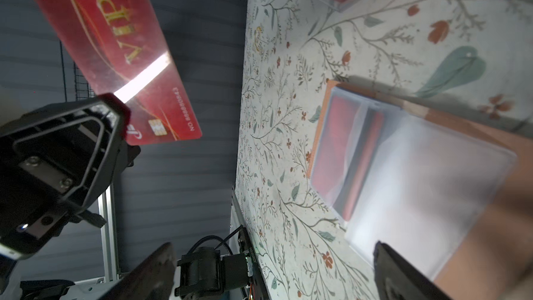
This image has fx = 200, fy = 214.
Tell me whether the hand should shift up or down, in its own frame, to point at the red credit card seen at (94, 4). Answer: Shift up.
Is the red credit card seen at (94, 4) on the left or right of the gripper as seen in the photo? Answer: Left, judging by the image.
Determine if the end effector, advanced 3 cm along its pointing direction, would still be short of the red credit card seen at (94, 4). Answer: yes
